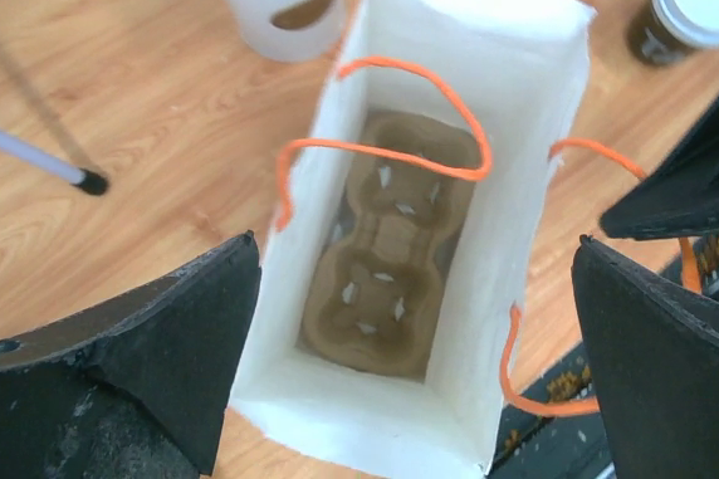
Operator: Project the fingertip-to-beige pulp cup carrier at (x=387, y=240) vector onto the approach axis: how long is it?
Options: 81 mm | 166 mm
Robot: 166 mm
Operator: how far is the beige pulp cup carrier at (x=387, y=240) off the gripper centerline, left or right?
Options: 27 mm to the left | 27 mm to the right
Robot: 27 mm to the left
